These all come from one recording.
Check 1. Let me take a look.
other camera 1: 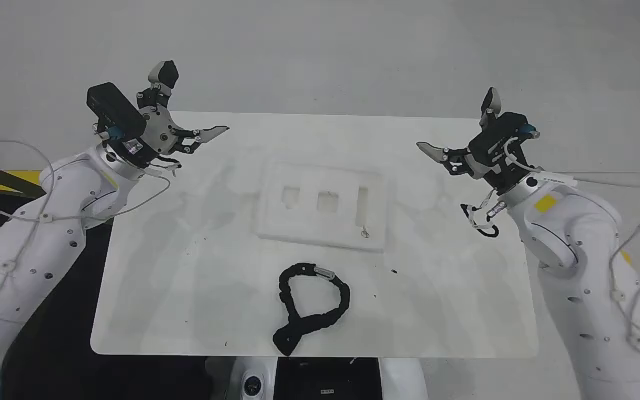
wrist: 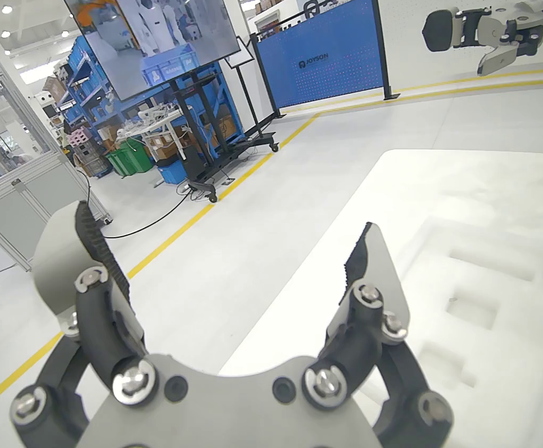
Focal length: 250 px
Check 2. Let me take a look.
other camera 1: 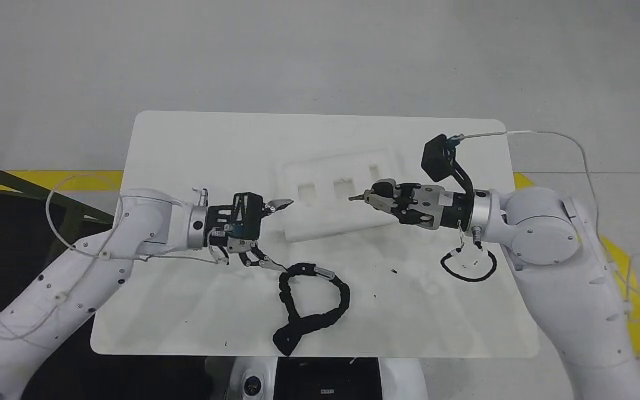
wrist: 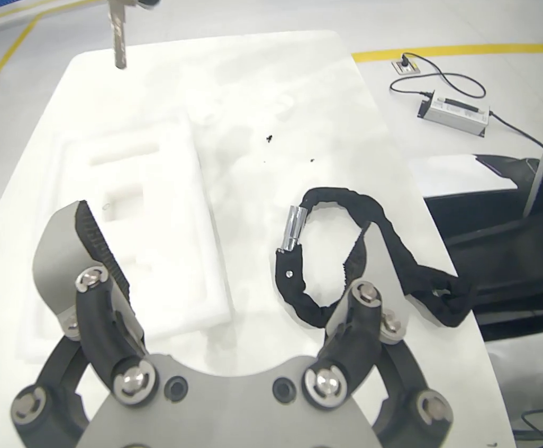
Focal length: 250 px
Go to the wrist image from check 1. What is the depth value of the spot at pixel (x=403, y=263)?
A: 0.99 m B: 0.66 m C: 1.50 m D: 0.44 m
D

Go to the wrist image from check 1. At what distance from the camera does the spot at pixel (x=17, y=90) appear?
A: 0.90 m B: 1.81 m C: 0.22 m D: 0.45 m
B

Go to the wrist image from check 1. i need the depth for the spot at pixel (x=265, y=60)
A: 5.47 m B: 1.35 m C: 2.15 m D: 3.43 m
D

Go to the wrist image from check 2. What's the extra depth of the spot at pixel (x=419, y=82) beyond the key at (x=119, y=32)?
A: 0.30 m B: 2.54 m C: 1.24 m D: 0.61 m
C

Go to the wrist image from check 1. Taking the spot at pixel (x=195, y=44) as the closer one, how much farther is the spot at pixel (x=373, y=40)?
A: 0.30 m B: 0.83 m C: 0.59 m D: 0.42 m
C

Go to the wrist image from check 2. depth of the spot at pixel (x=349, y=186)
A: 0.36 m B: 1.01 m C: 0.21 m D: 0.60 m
A

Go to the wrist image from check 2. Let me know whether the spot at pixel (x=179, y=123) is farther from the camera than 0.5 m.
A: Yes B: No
B

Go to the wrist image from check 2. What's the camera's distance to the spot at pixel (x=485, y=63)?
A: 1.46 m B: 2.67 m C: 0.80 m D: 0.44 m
A

